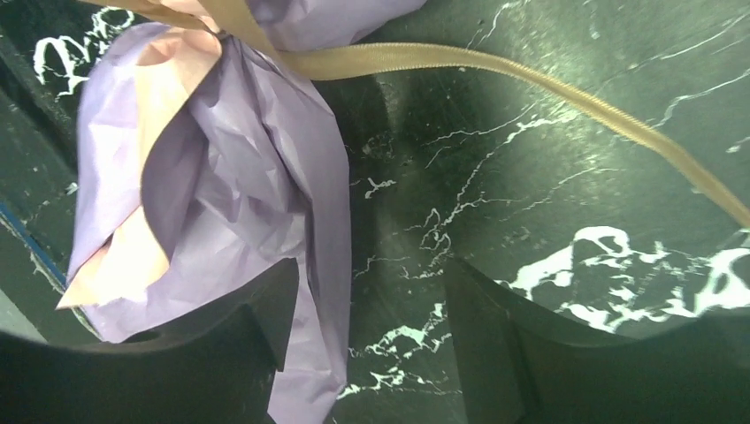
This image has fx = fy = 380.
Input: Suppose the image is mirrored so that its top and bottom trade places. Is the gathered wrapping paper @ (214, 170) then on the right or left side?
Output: Left.
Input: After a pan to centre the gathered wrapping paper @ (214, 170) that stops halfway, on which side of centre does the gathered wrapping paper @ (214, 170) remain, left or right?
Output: Left.
